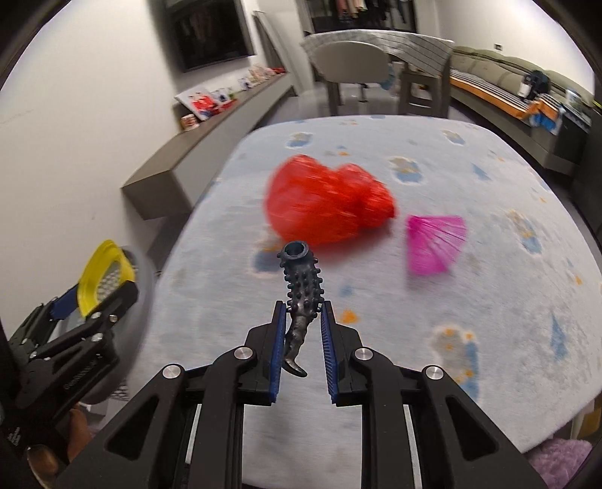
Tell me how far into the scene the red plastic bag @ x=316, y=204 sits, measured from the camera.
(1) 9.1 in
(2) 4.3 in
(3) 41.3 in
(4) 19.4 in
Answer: (1)
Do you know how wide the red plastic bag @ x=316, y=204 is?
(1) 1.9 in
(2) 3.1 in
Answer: (2)
